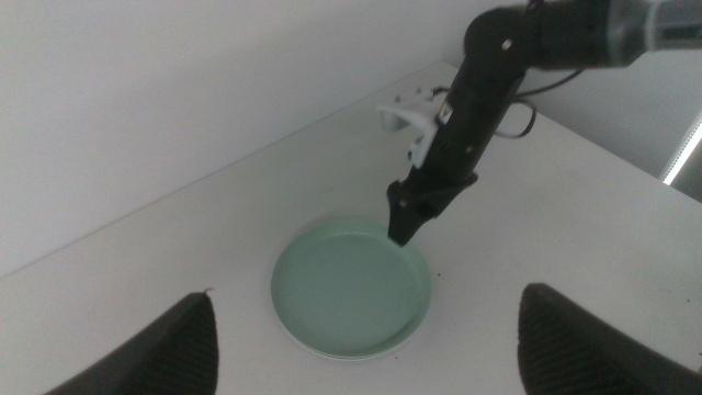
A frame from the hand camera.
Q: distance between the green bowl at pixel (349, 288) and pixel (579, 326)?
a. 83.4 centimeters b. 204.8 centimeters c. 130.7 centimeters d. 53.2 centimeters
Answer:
d. 53.2 centimeters
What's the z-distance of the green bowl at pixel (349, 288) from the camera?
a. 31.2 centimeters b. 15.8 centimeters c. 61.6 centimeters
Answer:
c. 61.6 centimeters
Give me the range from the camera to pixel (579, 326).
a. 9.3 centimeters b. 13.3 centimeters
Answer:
a. 9.3 centimeters
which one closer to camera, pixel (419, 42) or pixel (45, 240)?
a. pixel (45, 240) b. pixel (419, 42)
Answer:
a. pixel (45, 240)
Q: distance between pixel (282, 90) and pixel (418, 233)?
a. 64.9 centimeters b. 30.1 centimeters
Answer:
b. 30.1 centimeters
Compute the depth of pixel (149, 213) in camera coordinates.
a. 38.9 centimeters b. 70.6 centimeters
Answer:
b. 70.6 centimeters
